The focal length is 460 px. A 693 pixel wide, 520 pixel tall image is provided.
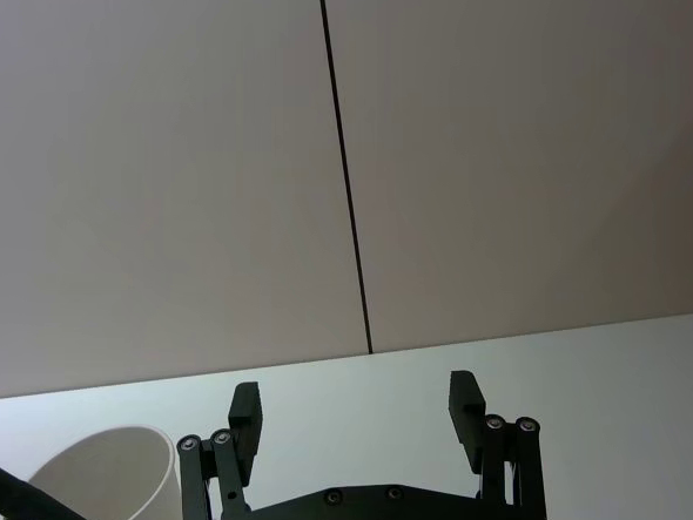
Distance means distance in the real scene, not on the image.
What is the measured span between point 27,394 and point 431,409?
1.601ft

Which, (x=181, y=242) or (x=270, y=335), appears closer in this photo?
(x=181, y=242)

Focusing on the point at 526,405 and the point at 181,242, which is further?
the point at 181,242

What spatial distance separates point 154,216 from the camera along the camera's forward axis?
0.47 meters

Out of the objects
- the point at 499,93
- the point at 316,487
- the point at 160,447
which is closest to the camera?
the point at 160,447

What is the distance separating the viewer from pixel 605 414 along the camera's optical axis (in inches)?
16.32

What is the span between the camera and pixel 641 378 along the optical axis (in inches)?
17.60

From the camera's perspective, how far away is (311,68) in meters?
0.41

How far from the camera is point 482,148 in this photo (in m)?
0.44

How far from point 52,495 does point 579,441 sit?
1.298ft

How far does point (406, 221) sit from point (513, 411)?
20.7cm

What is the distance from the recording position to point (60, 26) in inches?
15.42

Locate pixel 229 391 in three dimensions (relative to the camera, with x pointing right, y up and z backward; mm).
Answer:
(-130, -146, -513)

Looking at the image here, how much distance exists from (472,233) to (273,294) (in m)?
0.22

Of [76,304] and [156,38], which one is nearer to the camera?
[156,38]

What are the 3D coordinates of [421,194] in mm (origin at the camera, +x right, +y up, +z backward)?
(73, 65, -456)

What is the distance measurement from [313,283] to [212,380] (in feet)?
0.56

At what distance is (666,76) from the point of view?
40.7cm

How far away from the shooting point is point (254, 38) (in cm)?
39.6

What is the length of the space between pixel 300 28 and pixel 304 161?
11.5 cm

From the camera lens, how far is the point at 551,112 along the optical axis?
0.42m

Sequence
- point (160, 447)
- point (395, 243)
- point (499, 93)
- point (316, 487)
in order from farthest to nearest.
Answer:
point (395, 243)
point (499, 93)
point (316, 487)
point (160, 447)

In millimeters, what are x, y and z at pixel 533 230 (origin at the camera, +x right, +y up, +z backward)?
(191, 30, -471)
